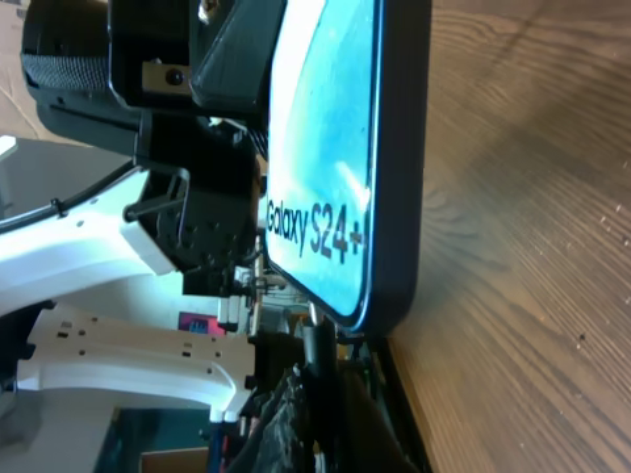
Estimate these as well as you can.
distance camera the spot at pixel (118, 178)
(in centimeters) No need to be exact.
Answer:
28 cm
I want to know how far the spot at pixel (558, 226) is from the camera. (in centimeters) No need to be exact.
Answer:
26 cm
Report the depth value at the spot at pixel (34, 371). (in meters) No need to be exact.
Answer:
0.36 m
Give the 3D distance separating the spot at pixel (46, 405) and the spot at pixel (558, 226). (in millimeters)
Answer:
4489 mm
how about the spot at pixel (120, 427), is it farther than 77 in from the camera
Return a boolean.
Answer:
true
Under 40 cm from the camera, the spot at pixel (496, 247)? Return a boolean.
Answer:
true
